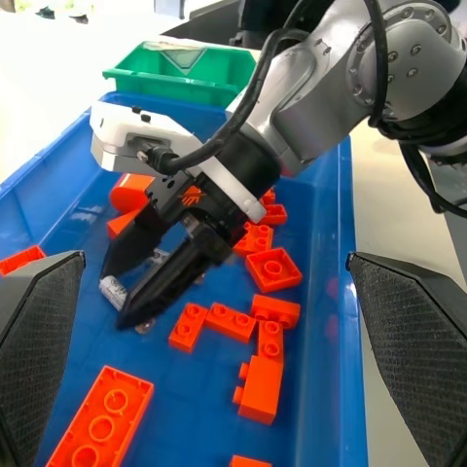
- Any idea how wide the orange brick seen at (185, 335) is? Report lengths in centimetres.
- 1.5 cm
- Compute the real length of the orange brick seen at (185, 335). Report lengths in centimetres.
- 3.0 cm
